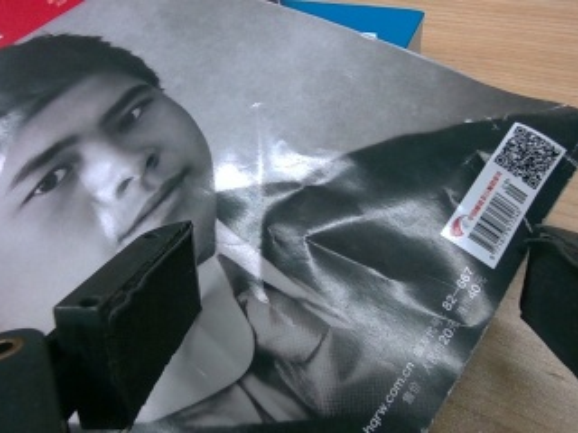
The nearer to the camera, of the cover at (304,163) and pixel (217,278), is pixel (217,278).
The nearer to the camera, of pixel (121,314) and pixel (380,98), is pixel (121,314).
The nearer to the camera, of pixel (566,289) and pixel (436,76), is pixel (566,289).
